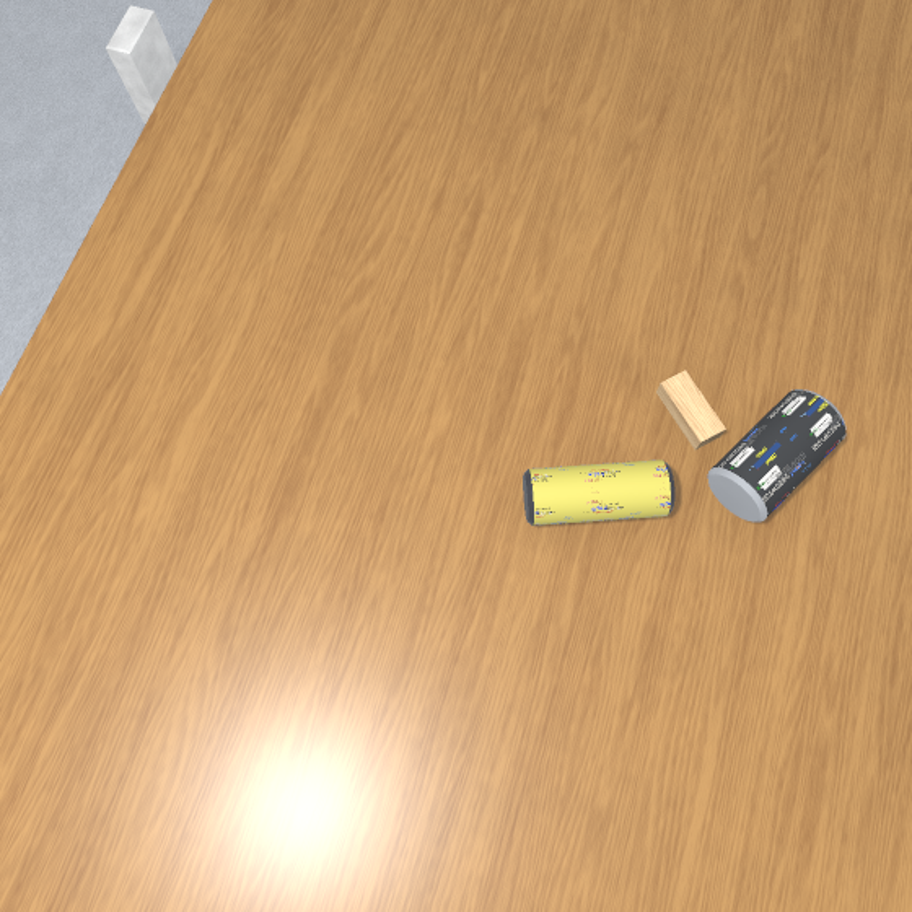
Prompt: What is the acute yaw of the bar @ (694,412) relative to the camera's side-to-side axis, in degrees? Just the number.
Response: 62

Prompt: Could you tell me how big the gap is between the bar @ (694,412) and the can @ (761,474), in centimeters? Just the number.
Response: 1.8

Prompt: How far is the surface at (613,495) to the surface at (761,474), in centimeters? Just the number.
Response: 13.1

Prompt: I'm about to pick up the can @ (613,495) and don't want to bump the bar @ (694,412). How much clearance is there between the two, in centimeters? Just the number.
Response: 4.5

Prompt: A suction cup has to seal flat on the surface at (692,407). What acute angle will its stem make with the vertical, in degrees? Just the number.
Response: 0

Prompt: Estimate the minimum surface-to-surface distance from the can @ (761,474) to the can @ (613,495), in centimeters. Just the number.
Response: 3.8

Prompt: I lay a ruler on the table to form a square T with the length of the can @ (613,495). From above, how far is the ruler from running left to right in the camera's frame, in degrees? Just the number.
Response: 89

